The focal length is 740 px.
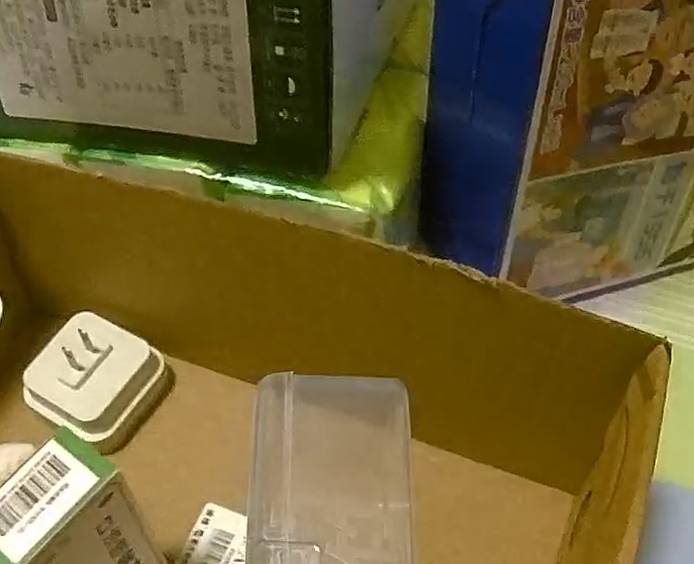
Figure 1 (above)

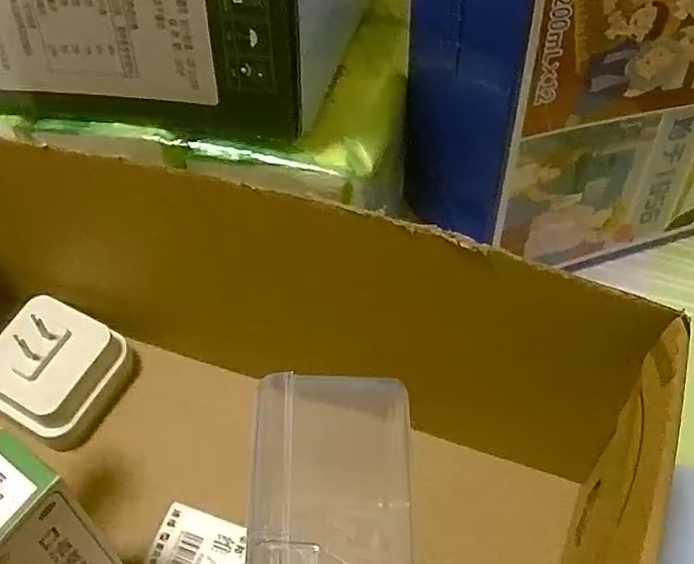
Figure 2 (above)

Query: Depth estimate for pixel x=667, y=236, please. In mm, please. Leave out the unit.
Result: 426
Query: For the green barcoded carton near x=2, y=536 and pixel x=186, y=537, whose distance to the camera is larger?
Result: pixel x=186, y=537
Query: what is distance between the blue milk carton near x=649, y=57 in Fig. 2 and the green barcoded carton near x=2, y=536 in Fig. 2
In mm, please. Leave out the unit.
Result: 315
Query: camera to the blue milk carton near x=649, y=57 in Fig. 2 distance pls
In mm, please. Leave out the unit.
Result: 311
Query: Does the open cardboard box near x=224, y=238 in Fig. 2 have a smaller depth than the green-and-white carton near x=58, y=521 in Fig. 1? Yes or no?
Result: No
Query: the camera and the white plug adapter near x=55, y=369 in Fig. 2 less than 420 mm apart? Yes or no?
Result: Yes
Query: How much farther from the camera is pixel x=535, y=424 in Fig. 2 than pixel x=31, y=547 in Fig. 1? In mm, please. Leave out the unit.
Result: 85
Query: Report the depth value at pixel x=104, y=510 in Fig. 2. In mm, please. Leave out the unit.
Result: 320
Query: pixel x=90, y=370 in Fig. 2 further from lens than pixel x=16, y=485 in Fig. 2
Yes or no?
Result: Yes
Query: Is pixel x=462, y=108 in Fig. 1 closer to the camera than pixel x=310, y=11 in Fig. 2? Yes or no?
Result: No
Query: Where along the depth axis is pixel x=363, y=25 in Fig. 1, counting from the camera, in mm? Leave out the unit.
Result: 358
